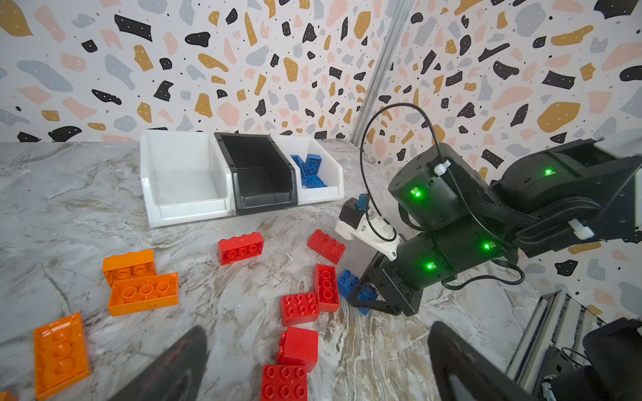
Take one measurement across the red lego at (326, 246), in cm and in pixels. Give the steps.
True size ~ 6.2 cm
Edges: (311, 236), (341, 255)
Apparent size = sqrt((341 - 311)**2 + (255 - 236)**2) = 36 px
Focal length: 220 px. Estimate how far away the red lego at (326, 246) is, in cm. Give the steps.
Depth = focal length * true size / apparent size = 220 * 6.2 / 36 = 37.9 cm
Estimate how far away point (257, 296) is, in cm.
31.8
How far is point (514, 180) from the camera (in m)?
0.215
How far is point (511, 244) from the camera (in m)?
0.214
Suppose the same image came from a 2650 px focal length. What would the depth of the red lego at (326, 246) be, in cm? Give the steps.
Depth = focal length * true size / apparent size = 2650 * 6.2 / 36 = 456.4 cm
